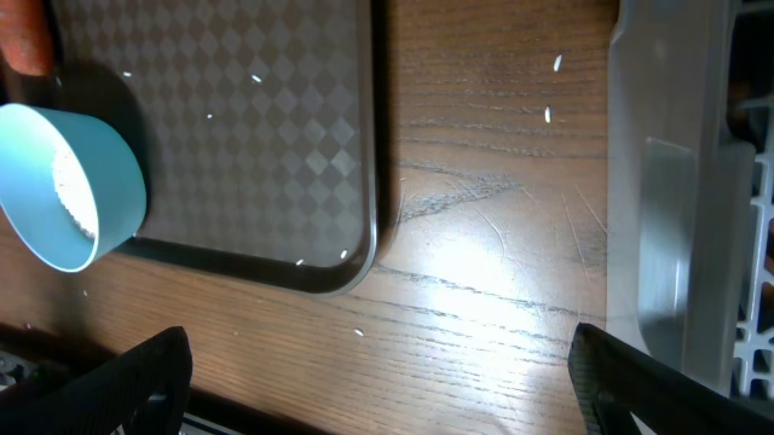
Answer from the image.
Quick one: lateral offset from the jaws to the dark brown tray located at (x=226, y=82)?
[A] left by 10 cm
[B] right by 10 cm
Answer: [A] left by 10 cm
Teleop check — nudging the hand 25 cm forward, would it still be short of the dark brown tray located at (x=226, y=82)?
[A] Yes
[B] No
Answer: [B] No
What's the end-effector-frame vertical offset between the gripper's line and the dark brown tray located at (x=226, y=82)?
[A] up by 5 cm
[B] down by 5 cm
Answer: [A] up by 5 cm
